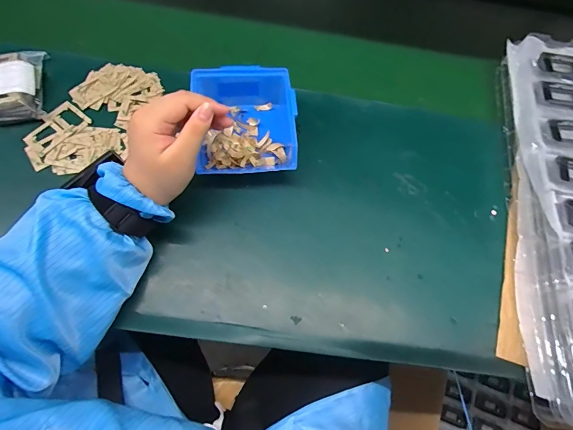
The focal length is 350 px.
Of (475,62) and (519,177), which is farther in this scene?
(475,62)

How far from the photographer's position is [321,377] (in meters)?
0.542

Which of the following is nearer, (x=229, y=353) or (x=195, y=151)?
(x=195, y=151)

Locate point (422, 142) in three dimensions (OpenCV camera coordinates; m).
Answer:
(0.191, -0.101, 0.494)

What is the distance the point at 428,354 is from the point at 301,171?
0.264m

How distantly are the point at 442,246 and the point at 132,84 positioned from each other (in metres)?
0.467

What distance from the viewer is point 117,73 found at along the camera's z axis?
1.629ft

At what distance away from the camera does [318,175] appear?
1.540ft

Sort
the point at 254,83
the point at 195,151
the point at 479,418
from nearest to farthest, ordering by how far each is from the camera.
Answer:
1. the point at 195,151
2. the point at 254,83
3. the point at 479,418

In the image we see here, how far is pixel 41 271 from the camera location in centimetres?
32.9

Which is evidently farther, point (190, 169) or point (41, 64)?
point (41, 64)

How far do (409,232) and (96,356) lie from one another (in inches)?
18.31

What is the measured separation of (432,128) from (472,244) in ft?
0.560

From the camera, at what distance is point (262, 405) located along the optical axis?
51.5cm

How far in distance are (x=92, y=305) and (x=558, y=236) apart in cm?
50.9

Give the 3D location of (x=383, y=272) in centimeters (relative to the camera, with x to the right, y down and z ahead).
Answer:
(11.8, 7.0, 43.0)

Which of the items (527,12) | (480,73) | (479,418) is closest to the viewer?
(480,73)

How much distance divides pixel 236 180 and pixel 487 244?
33.0cm

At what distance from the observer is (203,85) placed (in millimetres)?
445

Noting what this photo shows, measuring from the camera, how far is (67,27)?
86.3cm

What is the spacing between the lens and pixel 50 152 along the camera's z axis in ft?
1.494

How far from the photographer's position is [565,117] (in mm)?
467

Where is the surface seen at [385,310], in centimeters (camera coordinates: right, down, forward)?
(11.6, 11.2, 41.3)
